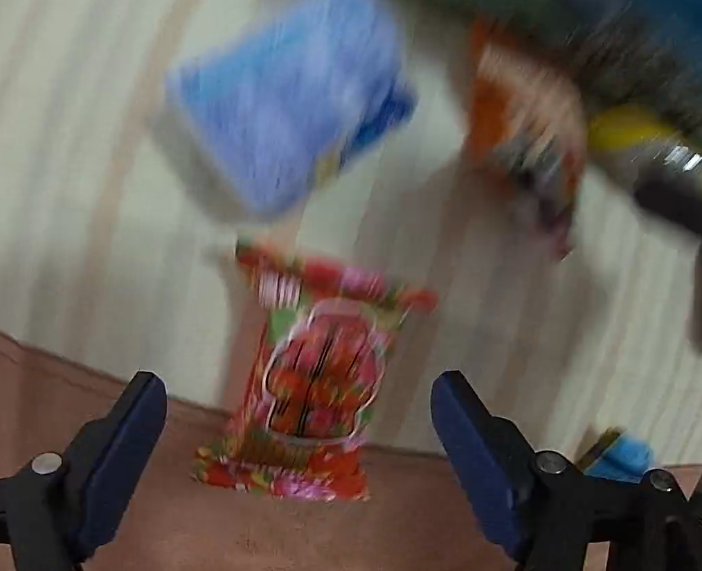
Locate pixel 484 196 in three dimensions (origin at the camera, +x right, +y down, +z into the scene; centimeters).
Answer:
(6.7, -4.3, 20.2)

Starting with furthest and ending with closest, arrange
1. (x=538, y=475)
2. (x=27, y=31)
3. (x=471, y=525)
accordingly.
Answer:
(x=471, y=525) → (x=27, y=31) → (x=538, y=475)

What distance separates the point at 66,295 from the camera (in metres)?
0.16

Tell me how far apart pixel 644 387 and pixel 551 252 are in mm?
144

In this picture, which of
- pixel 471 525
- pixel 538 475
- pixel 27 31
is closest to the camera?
pixel 538 475

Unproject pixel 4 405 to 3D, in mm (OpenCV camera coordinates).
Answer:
(-174, 66, 158)

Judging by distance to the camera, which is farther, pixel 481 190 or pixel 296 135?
pixel 481 190

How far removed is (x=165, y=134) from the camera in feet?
0.54

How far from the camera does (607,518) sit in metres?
0.06

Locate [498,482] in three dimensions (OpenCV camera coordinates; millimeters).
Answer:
(30, 39, 75)

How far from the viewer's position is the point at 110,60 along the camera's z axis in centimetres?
15.4

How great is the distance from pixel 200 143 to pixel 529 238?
0.549 feet

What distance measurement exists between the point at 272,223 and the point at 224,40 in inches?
3.52

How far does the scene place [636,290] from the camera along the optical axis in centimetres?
23.5

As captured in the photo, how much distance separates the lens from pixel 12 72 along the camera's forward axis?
0.465 ft

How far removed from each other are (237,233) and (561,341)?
18.4 centimetres

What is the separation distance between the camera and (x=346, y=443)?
0.19 meters

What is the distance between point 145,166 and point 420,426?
0.18 metres

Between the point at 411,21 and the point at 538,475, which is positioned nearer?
the point at 538,475

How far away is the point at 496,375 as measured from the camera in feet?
0.70

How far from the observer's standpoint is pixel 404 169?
0.626 feet

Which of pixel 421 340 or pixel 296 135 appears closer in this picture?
pixel 296 135

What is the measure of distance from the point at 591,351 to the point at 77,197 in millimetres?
290
